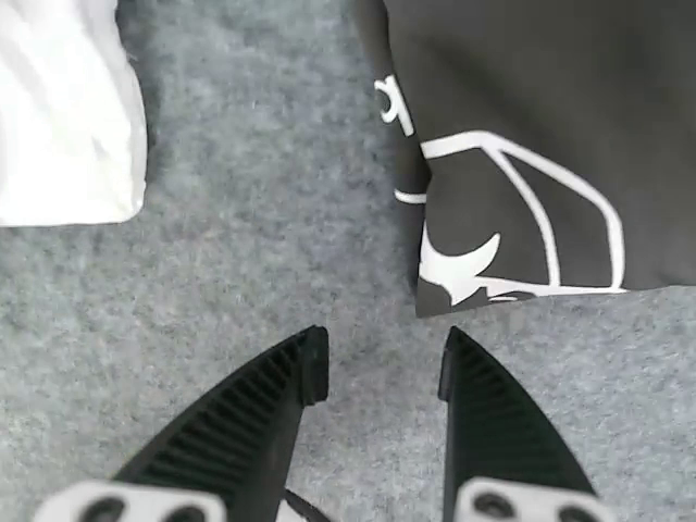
**Question:** Determine whether the spot at <190, 297> is positioned farther from the camera than the spot at <283, 98>. (yes/no)
**Answer:** Yes.

**Question:** What's nearer the camera in this picture, the spot at <631, 447> or the spot at <512, 36>? Use a full sentence.
**Answer:** Looking at the spot at <631, 447> and the spot at <512, 36>, the camera sits closer to the spot at <512, 36>.

**Question:** Find the real distance, not the image one, between the spot at <360, 426> and the spot at <512, 36>. Round it. Use a full sentence.
**Answer:** As the crow flies, the spot at <360, 426> to the spot at <512, 36> is 17 cm.

**Question:** Which is the far one, the spot at <194, 454> or the spot at <547, 252>? Use a full sentence.
**Answer:** In terms of distance to the camera, between the spot at <194, 454> and the spot at <547, 252> the larger belongs to the spot at <547, 252>.

**Question:** depth from camera for the spot at <360, 426>
Round it. Use a full sentence.
**Answer:** The camera's distance to the spot at <360, 426> comes out to 22 cm.

